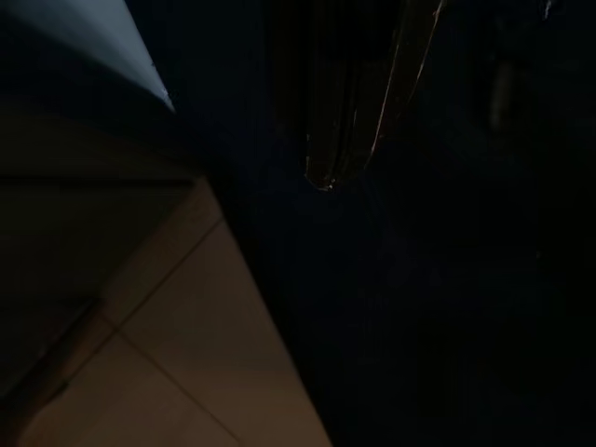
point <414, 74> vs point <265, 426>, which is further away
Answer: Point <265, 426>.
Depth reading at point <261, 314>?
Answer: 79.7 centimeters.
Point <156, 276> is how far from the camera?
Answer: 80.3 centimeters.
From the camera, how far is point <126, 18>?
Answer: 72.6 centimeters.
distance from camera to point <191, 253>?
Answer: 79.2 centimeters.
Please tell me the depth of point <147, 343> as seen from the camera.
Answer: 81.8 centimeters.
